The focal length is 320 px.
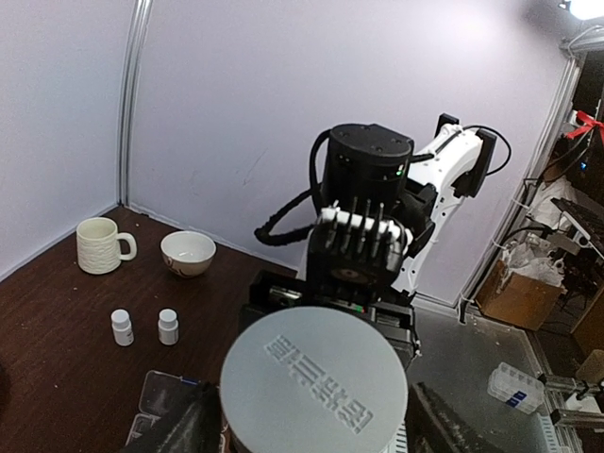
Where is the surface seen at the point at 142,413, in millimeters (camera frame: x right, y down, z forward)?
(-235, 247, 353)

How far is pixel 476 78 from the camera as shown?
0.559 meters

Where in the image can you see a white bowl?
(189, 254)

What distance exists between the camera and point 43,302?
0.445m

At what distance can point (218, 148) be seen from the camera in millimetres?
751

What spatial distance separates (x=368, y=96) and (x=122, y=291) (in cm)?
64.8

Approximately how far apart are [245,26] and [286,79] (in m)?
0.166

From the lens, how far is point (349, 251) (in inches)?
4.48

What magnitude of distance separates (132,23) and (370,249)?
2.938ft

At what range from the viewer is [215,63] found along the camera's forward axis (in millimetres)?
660

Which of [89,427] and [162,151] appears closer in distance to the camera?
[89,427]

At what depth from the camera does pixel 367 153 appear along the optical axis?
18.9cm

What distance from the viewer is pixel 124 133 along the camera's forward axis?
29.89 inches

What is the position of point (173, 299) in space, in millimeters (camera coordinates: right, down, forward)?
(-269, 123, 573)

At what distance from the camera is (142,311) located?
1.705ft

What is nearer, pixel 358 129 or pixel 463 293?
pixel 358 129

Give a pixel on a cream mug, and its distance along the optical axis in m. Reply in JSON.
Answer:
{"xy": [99, 245], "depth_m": 0.533}

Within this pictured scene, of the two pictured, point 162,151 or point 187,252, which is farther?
point 162,151

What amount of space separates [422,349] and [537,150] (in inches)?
20.50
